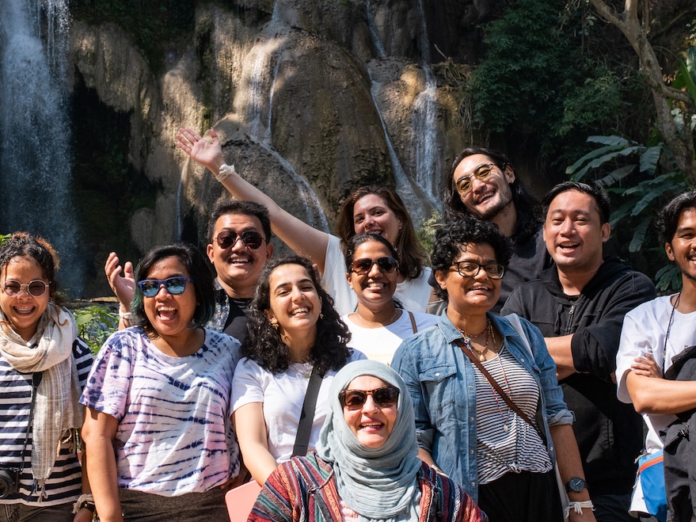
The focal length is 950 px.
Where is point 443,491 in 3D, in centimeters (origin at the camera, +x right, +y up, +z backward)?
(28, -67, -281)

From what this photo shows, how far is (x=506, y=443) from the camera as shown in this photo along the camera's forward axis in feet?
10.3

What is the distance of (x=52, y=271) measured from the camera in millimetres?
3585

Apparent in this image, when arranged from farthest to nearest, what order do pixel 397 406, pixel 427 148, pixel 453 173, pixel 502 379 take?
pixel 427 148
pixel 453 173
pixel 502 379
pixel 397 406

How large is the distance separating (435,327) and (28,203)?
15646 millimetres

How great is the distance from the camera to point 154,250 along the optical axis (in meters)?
3.51

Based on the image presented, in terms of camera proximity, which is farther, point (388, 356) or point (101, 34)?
point (101, 34)

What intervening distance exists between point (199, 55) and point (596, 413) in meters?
15.3

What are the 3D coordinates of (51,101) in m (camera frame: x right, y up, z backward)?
(-5.58, 2.99, -17.45)

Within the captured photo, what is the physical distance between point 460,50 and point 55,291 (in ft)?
56.3

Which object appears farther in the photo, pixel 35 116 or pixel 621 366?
pixel 35 116

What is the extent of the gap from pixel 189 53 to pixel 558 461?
15.9 metres

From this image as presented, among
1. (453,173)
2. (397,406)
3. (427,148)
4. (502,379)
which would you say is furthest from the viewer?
(427,148)

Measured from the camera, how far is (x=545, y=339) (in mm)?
3781

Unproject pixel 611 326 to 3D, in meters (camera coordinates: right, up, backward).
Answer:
(0.99, -0.25, -3.62)

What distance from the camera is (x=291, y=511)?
2.77 m

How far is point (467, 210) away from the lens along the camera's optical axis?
4.41m

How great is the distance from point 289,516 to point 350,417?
1.13 ft

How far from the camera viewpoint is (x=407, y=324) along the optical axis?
3.62 meters

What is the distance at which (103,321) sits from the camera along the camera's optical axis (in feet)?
17.5

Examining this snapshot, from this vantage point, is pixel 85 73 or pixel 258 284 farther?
pixel 85 73

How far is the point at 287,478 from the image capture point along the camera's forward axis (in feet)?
9.19

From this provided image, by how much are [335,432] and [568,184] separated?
1695 millimetres
